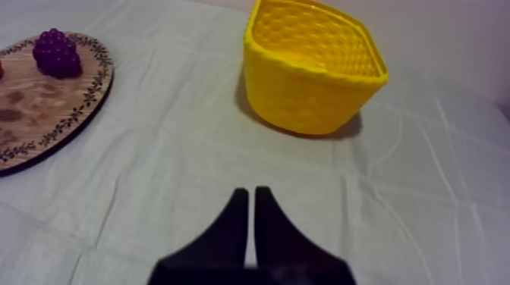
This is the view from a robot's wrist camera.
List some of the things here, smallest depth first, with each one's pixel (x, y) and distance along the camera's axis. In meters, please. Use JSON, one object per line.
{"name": "yellow plastic basket", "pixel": [319, 72], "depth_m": 0.287}
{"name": "round wooden board", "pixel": [39, 113], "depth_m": 0.302}
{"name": "purple grape bunch", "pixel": [56, 56], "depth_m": 0.328}
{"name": "white tablecloth", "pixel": [415, 191], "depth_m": 0.355}

